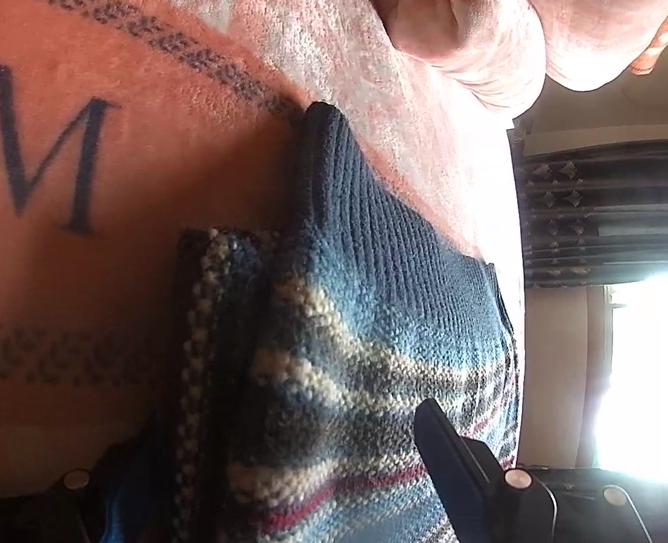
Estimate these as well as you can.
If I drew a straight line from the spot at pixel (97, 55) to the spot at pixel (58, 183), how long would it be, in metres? Around 0.042 metres.
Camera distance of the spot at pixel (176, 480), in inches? Maybe 3.0 inches.
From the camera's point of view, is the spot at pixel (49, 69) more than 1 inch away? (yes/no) Yes
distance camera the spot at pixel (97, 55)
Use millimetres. I'd say 78 millimetres.
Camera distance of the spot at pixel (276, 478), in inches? I'd estimate 3.0 inches.
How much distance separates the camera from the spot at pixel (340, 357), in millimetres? The spot at pixel (340, 357) sits about 113 millimetres away.
